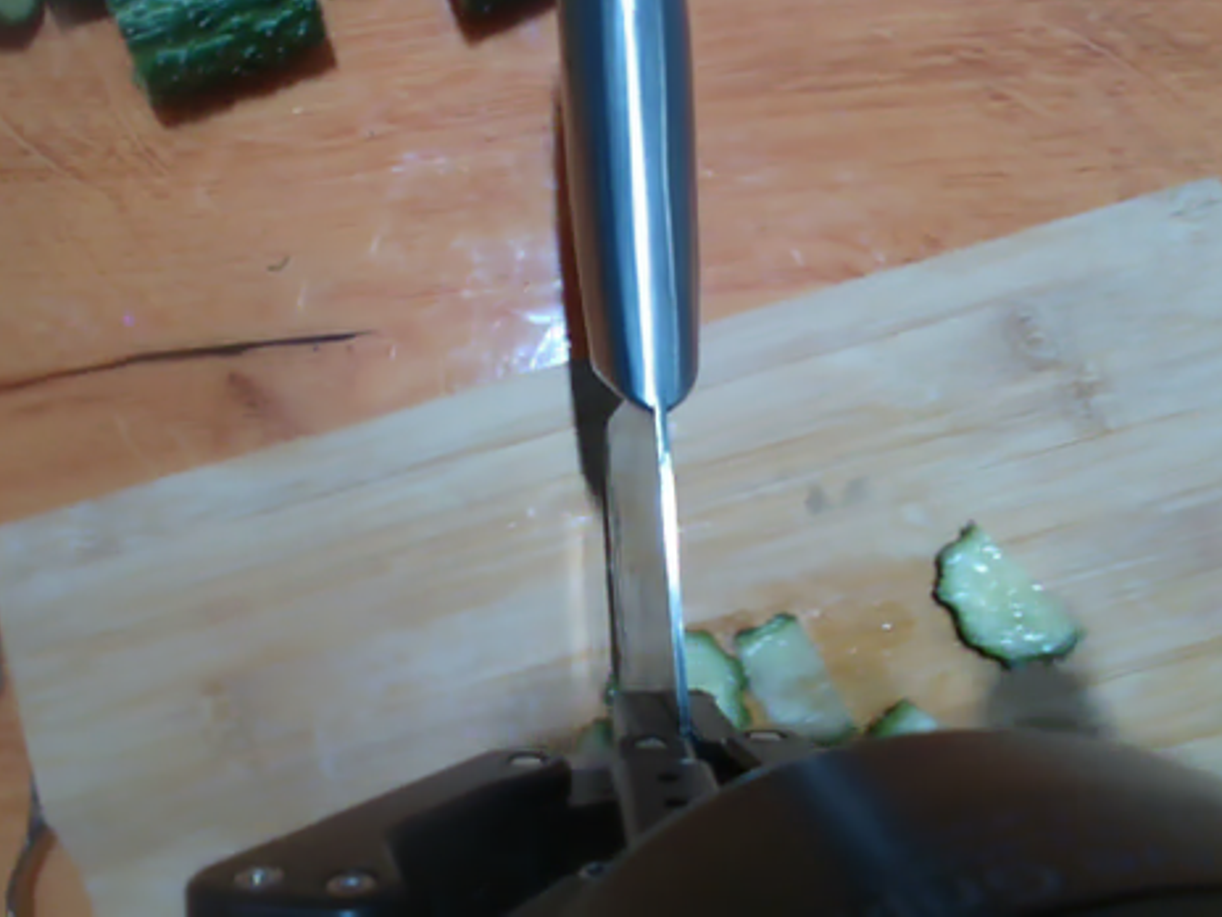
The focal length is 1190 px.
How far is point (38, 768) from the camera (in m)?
0.307
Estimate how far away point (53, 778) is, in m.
0.307
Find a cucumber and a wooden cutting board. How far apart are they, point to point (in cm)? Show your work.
Cucumber: pixel (1015, 625), depth ≈ 28.7 cm
Wooden cutting board: pixel (301, 623), depth ≈ 30.6 cm
Difference in the image plane ≈ 17.4 cm
Depth difference = 30.6 − 28.7 = 1.9 cm
Total distance = √(difference in the image plane² + depth difference²) = √(17.4² + 1.9²) = 17.5 cm
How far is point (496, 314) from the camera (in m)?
0.328
